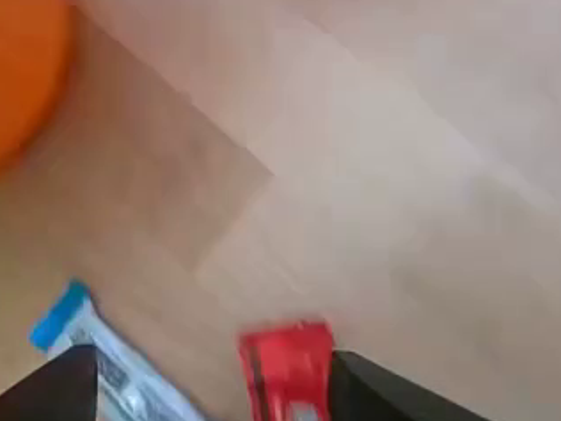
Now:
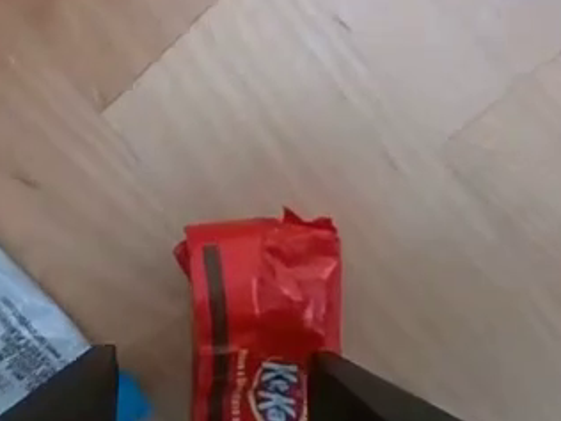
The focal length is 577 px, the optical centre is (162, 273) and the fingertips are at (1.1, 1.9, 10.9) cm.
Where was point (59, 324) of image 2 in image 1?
[178, 398]
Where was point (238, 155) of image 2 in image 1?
[276, 294]
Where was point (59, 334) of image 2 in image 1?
[179, 406]
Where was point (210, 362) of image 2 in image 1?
[264, 409]
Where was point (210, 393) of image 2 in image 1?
out of view
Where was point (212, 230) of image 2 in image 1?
[256, 334]
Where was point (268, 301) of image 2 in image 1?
[292, 370]
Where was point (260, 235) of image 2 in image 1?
[283, 335]
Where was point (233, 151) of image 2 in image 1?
[272, 292]
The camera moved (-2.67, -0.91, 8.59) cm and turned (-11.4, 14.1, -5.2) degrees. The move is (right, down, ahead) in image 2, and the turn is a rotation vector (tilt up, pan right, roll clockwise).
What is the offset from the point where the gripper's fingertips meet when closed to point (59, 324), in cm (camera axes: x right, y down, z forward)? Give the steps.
In image 1: (178, 398)
Lens distortion: small
Corrected for the turn = (178, 398) rotated by (11.4, -14.1, 5.2) degrees = (29, 277)
Disparity in y = 277 - 324 = -47 px
Pixels from centre = 277 - 273 = 4 px
Depth = (focal length * move down - pixels from centre * move ahead) / disparity = (577 * (-0.91) - 4 * 8.59) / (-47) = (-525.07 - 34.36) / (-47) = -559.43 / (-47) = 11.9 cm
Right of the camera = (x - centre x) * depth / focal length = (59 - 162) * 11.9 / 577 = -2.1 cm
Down from the camera = (y - centre y) * depth / focal length = (324 - 273) * 11.9 / 577 = 1.1 cm
From the fingertips = (right, down, depth) - fingertips = (-2.1, 1.1, 11.9) - (1.1, 1.9, 10.9) = (-3.2, -0.8, 1.0) cm
Between the fingers? maybe
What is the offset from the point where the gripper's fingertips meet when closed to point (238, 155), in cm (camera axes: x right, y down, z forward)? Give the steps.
In image 1: (276, 294)
Lens distortion: small
Corrected for the turn = (276, 294) rotated by (11.4, -14.1, 5.2) degrees = (136, 182)
Disparity in x = 136 - 238 = -102 px
Pixels from centre = 136 - 162 = -26 px
Depth = (focal length * move right - pixels from centre * move ahead) / disparity = (577 * (-2.67) - (-26) * 8.59) / (-102) = (-1540.59 - (-223.34)) / (-102) = -1317.25 / (-102) = 12.9 cm
Right of the camera = (x - centre x) * depth / focal length = (238 - 162) * 12.9 / 577 = 1.7 cm
Down from the camera = (y - centre y) * depth / focal length = (155 - 273) * 12.9 / 577 = -2.6 cm
From the fingertips = (right, down, depth) - fingertips = (1.7, -2.6, 12.9) - (1.1, 1.9, 10.9) = (0.6, -4.5, 2.0) cm
Between the fingers? no
